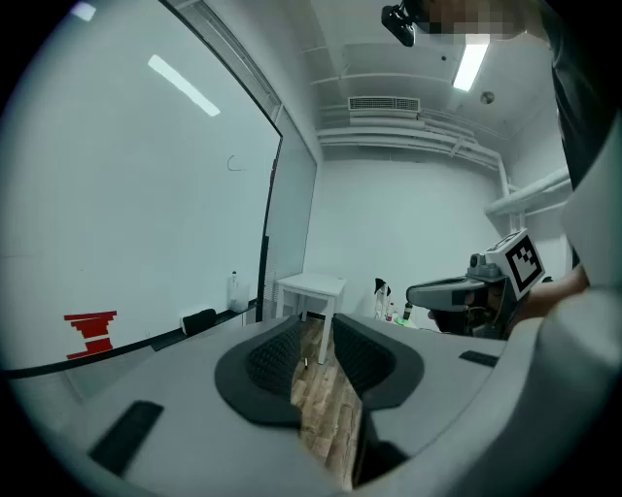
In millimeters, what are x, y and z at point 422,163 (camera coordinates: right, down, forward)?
(1780, -1354, 1856)

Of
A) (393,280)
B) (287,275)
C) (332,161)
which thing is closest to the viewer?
(287,275)

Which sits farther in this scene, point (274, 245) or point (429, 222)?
point (429, 222)

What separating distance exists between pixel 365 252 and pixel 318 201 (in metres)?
1.04

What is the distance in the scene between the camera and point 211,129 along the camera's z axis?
32.3 centimetres

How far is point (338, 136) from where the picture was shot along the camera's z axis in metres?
1.85

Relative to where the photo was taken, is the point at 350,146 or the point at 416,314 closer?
the point at 416,314

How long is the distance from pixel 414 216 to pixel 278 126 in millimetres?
2057

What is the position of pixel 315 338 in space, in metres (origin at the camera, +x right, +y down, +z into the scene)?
(0.041, 1.152, 1.671)

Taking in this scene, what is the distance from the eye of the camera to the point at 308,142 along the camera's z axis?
5.342ft

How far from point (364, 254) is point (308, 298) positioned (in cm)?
107.6

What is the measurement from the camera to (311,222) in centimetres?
214.6

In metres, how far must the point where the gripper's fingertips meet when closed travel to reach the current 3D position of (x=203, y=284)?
0.46

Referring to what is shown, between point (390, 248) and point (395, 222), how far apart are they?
388 millimetres

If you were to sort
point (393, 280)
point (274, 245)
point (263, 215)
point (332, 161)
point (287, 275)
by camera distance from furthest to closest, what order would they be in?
point (332, 161)
point (393, 280)
point (287, 275)
point (274, 245)
point (263, 215)

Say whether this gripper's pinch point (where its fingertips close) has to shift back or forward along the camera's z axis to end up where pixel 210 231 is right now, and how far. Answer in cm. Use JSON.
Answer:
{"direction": "forward", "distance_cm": 30.0}

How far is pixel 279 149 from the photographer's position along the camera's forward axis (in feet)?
2.31

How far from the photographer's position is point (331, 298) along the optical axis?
1.21m

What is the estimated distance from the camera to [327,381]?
101.6 cm

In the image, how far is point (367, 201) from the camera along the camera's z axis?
6.684 ft

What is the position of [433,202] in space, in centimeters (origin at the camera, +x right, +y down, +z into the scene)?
(184.3, -67.7, 180.0)

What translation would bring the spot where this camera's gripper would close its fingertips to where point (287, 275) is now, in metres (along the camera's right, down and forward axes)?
(-0.289, 0.266, 1.512)

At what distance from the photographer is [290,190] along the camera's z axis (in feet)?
4.73

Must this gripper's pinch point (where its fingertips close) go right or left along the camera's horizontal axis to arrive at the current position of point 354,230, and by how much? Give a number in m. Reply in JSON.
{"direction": "right", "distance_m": 0.597}

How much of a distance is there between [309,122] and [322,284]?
1.99 metres

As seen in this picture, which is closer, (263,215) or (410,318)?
(263,215)

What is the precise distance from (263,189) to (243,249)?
0.30 metres
